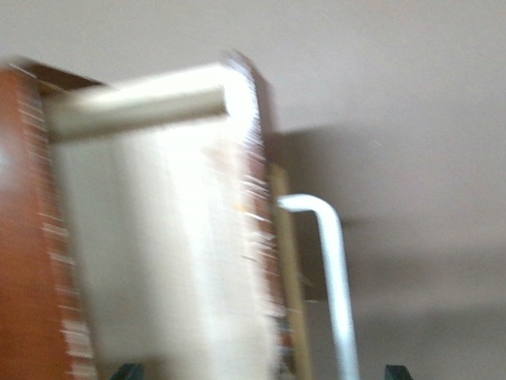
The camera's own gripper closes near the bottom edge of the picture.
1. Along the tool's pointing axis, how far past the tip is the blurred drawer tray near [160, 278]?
14.0 centimetres
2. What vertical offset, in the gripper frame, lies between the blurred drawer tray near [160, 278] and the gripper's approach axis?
up: 0.7 centimetres
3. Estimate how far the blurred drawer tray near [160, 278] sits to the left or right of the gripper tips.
left: 8.7 centimetres
